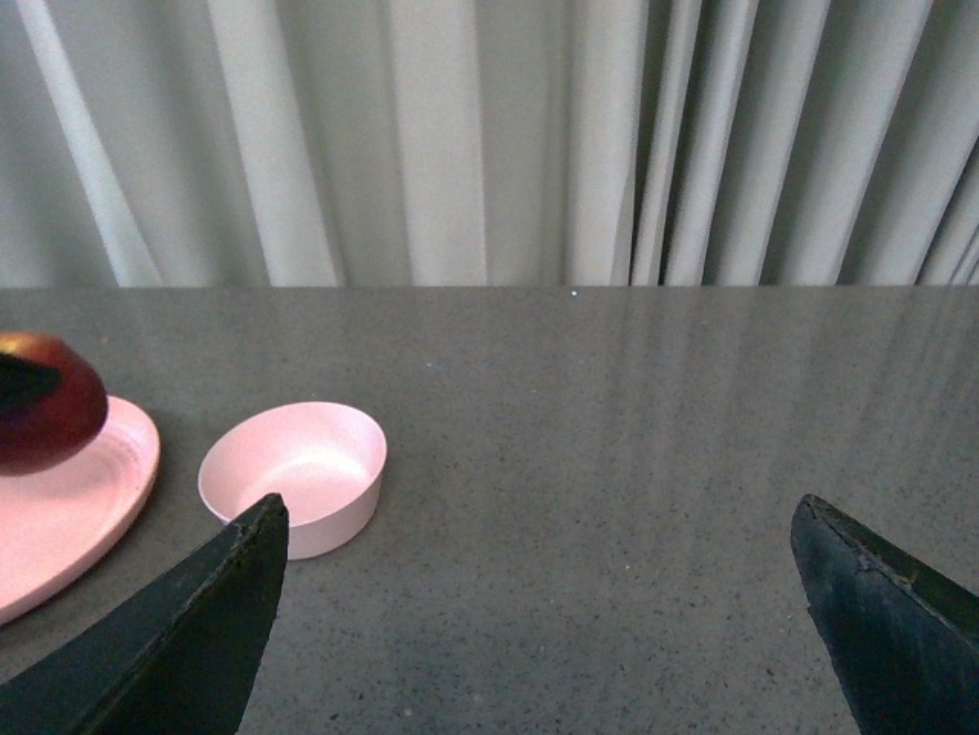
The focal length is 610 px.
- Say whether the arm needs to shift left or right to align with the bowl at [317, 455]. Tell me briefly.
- The bowl? left.
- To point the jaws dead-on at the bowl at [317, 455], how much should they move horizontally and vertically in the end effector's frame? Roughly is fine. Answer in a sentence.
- It's 5 inches left and 8 inches down in the gripper's frame.
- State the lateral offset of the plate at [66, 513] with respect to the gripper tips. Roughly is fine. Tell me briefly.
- 12 inches left or so.
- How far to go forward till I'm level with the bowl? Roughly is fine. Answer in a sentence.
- The bowl is 11 inches ahead.
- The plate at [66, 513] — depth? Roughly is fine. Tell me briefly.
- Estimated at 16 inches.
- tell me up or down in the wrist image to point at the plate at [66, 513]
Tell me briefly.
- Looks like down.
